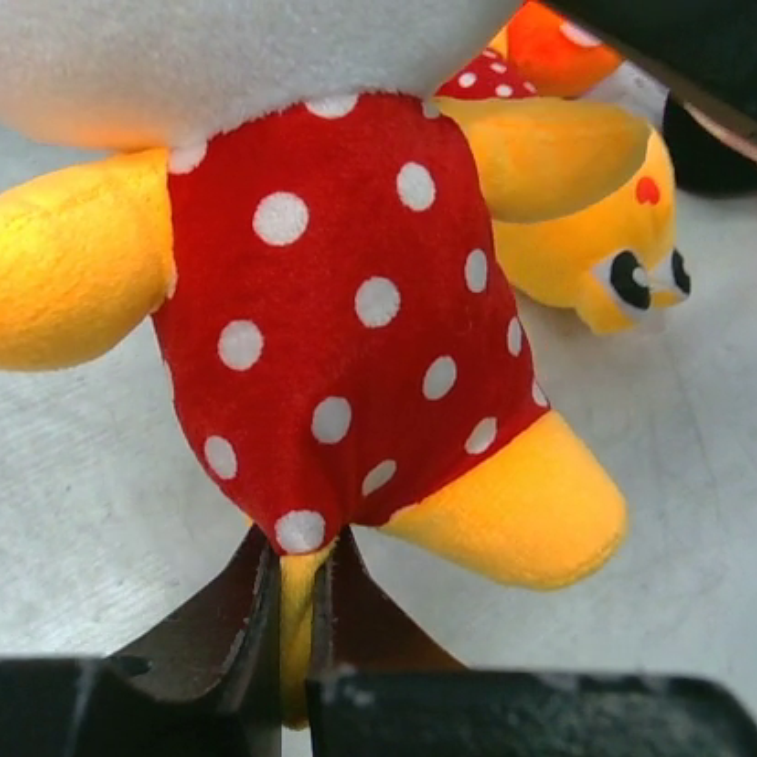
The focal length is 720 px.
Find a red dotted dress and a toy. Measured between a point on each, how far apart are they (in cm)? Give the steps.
Red dotted dress: pixel (342, 337), depth ≈ 11.2 cm
Toy: pixel (289, 209), depth ≈ 10.8 cm
Difference across the image ≈ 2.0 cm
Depth difference = 11.2 - 10.8 = 0.4 cm
Distance = √(difference across the image² + depth difference²) = √(2.0² + 0.4²) = 2.0 cm
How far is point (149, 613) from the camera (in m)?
0.31
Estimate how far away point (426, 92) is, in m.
0.12
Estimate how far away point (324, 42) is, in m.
0.10
